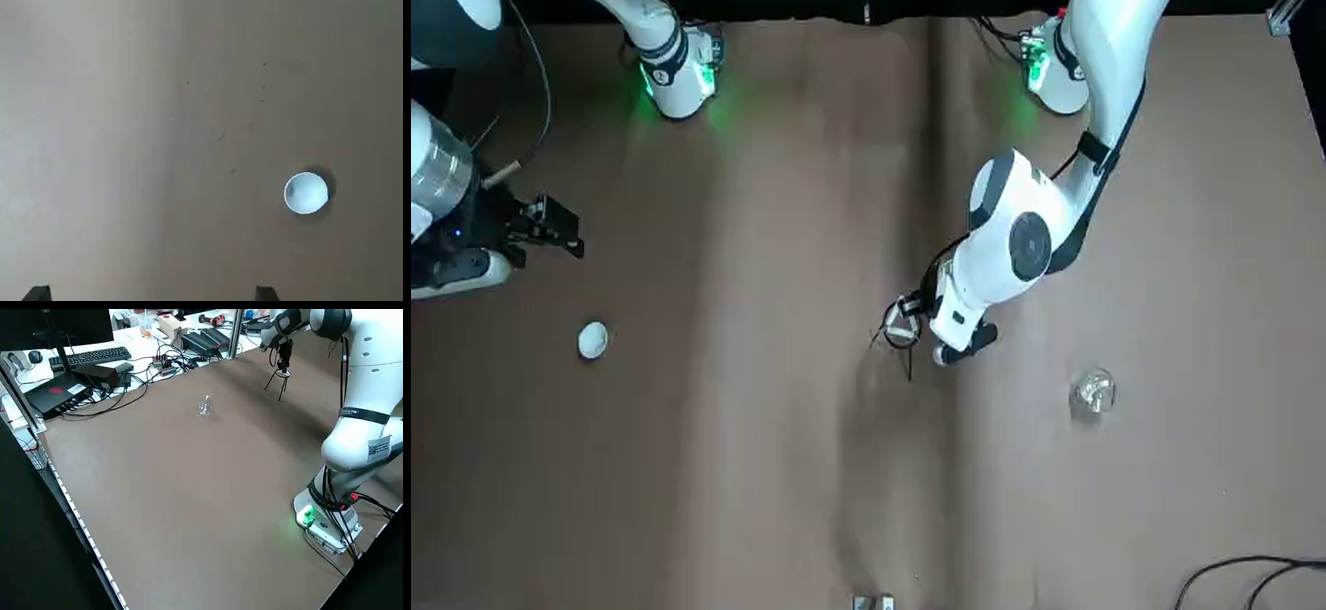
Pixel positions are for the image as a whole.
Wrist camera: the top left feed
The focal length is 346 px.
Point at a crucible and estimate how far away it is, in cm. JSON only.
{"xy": [305, 194], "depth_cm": 54.5}
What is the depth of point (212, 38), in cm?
52.5
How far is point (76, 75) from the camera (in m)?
0.550
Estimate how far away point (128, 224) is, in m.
0.585
